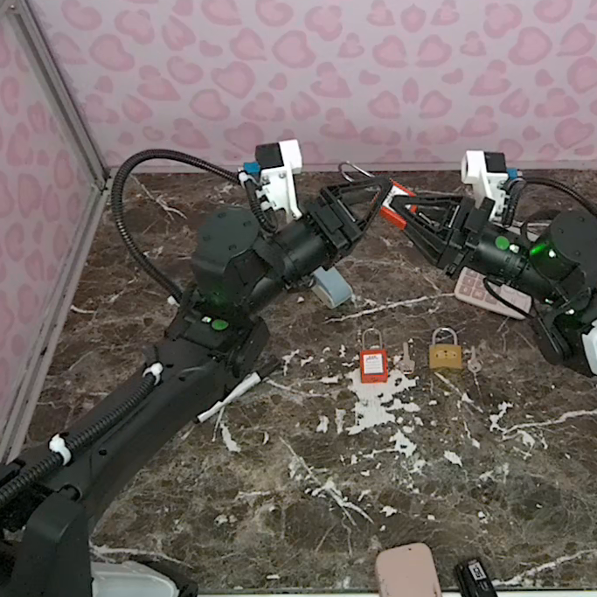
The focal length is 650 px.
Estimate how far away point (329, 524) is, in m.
0.83
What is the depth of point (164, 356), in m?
0.57
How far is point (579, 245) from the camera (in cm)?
62.7
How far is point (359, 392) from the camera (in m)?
0.95
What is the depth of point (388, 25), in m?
1.05
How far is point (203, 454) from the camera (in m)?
0.89
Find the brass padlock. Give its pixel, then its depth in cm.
(451, 357), 96.7 cm
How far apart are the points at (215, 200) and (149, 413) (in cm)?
70.3
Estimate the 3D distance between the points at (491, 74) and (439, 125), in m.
0.14
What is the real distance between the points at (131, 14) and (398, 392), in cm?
70.9
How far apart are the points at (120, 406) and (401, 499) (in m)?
0.47
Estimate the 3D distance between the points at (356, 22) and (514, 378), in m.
0.60
